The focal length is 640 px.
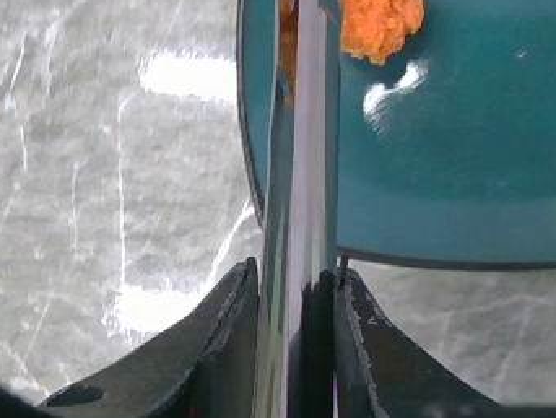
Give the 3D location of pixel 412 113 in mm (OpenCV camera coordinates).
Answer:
(55, -39, 258)

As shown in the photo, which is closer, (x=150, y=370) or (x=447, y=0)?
(x=150, y=370)

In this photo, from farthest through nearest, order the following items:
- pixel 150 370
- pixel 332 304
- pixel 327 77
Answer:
pixel 327 77
pixel 332 304
pixel 150 370

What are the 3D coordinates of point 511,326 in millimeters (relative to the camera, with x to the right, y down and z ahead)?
(101, 51, 268)

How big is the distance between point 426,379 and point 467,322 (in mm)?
202

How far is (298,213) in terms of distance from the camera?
0.14 metres

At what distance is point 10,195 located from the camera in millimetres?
306

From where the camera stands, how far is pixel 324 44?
0.538 feet

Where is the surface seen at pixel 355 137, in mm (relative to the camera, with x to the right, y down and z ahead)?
(32, -29, 260)

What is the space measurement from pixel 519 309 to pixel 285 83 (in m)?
0.16

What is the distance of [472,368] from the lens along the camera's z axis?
0.27 meters

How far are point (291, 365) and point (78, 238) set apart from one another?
0.642ft

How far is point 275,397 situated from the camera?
5.16 inches

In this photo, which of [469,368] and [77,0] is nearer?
[469,368]

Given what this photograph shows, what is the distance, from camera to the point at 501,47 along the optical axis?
0.25m

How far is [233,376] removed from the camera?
0.10 m

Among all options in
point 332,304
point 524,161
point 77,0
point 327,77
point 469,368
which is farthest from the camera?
point 77,0

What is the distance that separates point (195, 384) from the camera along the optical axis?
8.1 centimetres

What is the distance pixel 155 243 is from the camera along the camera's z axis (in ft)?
0.97

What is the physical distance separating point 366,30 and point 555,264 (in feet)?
0.39

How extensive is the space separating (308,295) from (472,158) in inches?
5.67

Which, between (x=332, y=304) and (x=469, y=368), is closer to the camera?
(x=332, y=304)

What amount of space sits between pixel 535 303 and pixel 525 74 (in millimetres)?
97
